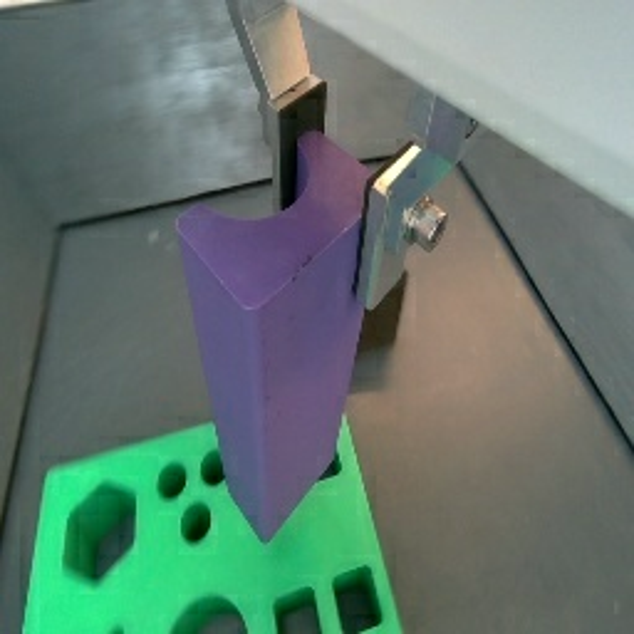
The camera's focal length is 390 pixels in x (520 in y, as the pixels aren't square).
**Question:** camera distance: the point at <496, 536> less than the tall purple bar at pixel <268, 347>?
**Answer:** No

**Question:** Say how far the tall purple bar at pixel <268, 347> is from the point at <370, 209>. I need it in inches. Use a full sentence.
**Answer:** The distance from the tall purple bar at pixel <268, 347> to the point at <370, 209> is 1.9 inches.

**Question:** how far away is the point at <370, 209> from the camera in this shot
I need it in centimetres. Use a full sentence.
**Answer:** The depth of the point at <370, 209> is 12.7 centimetres.

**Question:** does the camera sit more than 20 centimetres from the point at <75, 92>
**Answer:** Yes

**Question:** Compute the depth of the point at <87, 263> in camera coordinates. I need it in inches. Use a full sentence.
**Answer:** The point at <87, 263> has a depth from the camera of 18.4 inches.

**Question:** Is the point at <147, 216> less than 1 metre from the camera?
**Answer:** Yes

